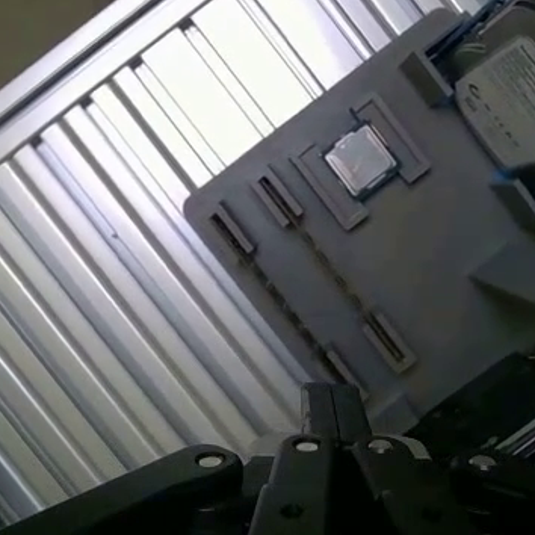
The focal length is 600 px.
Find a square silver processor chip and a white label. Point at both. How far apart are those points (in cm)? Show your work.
Square silver processor chip: at (363, 162), depth ≈ 35.3 cm
White label: at (517, 102), depth ≈ 28.9 cm
Offset across the image ≈ 7.1 cm
Depth offset = 35.3 − 28.9 = 6.4 cm
Distance = √(offset across the image² + depth offset²) = √(7.1² + 6.4²) = 9.6 cm
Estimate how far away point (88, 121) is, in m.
0.370
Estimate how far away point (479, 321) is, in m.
0.369
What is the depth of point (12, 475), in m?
0.376
